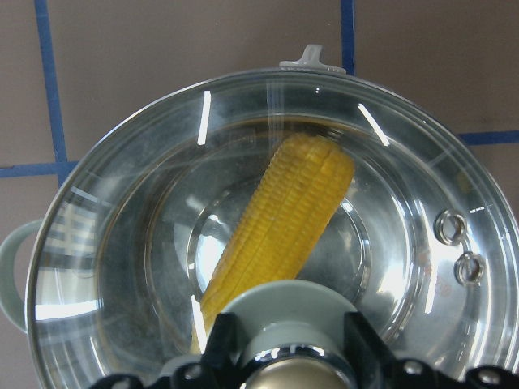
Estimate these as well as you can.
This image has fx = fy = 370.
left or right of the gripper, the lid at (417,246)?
right
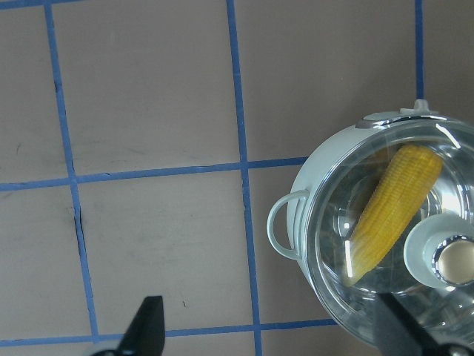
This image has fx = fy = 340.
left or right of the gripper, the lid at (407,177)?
right
